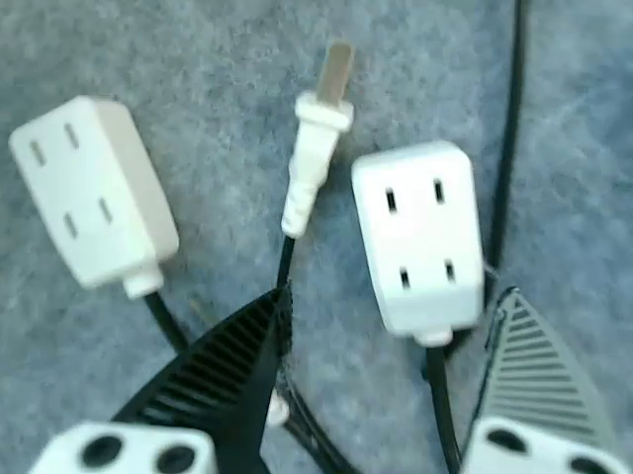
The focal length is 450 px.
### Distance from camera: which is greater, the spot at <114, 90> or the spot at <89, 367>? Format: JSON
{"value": "spot at <89, 367>"}

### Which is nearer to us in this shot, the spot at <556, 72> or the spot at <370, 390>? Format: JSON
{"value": "spot at <556, 72>"}

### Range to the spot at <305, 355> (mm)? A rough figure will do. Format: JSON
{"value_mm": 162}

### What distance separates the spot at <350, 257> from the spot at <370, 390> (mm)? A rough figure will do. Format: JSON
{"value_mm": 50}

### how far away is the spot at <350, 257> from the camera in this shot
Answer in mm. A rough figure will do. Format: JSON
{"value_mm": 152}

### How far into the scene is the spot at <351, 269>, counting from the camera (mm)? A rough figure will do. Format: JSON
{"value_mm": 153}

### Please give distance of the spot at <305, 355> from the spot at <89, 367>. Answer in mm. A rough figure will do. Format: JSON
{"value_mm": 85}

